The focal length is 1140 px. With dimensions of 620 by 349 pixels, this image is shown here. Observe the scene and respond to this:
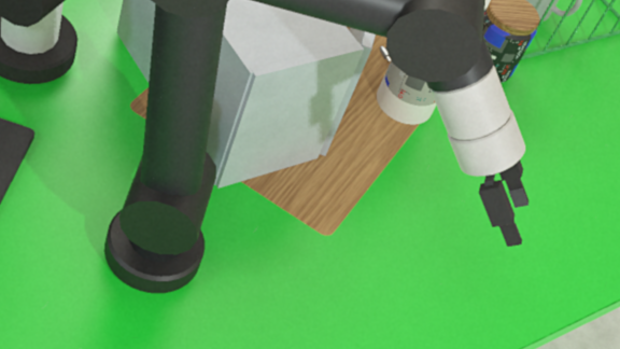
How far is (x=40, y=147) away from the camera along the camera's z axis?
1.48 m

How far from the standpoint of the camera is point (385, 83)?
66.04 inches

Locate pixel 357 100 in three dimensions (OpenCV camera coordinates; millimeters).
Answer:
(71, -110, 1696)

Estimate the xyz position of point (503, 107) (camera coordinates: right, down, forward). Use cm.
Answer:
(19.8, -6.9, 117.7)

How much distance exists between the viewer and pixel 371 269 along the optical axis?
4.915 feet

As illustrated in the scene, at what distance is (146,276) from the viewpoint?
4.440 feet

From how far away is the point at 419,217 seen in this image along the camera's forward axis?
1.58 meters

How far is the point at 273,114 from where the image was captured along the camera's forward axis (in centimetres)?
144.6

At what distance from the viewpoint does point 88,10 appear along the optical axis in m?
1.67

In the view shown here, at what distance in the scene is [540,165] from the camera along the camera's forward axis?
1714 mm

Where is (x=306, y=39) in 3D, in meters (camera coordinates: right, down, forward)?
(-0.005, -0.169, 1.424)

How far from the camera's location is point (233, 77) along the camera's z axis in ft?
4.58
